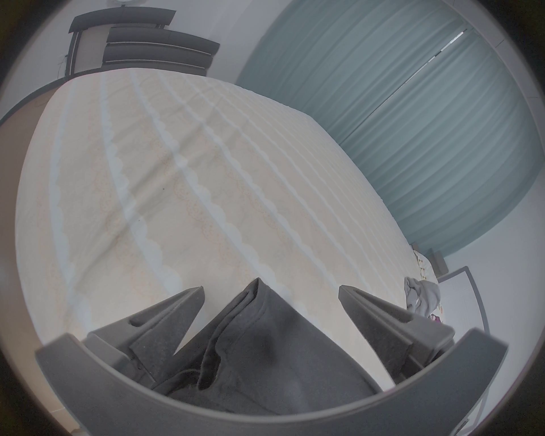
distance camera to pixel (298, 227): 22.5 cm
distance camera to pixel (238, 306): 12.1 cm
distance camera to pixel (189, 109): 22.5 cm
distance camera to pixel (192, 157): 17.5 cm
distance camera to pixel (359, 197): 53.0 cm
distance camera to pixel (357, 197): 50.7 cm
